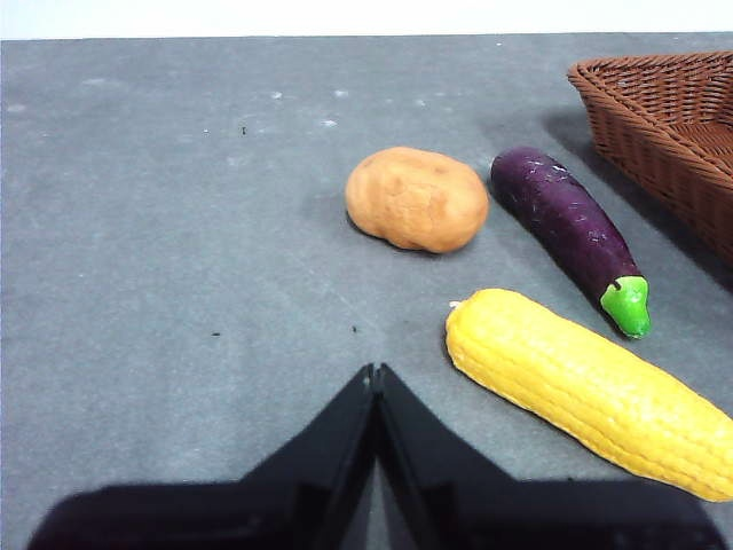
Question: Camera's view: is leftward or rightward the way to push the orange-brown potato so it ends up touching the yellow corn cob?
Answer: rightward

Question: To close the horizontal gap between the purple eggplant and the gripper by moving only the gripper, should it be shifted right or left?
Answer: right

Question: Should the photographer's focus distance for the purple eggplant be set farther or nearer compared with that for the yellow corn cob?
Answer: farther

Question: In a photo editor, should I drag the yellow corn cob right or left to bring it horizontally closer to the orange-brown potato?
Answer: left

Question: If an ultrasonic sensor beside the lens pinged both, which echo would return last: the yellow corn cob or the purple eggplant?
Answer: the purple eggplant

Question: To drag a selection box from the center of the purple eggplant to the center of the yellow corn cob in top-origin pixel coordinates, would the y displacement be positive or negative?
Answer: positive

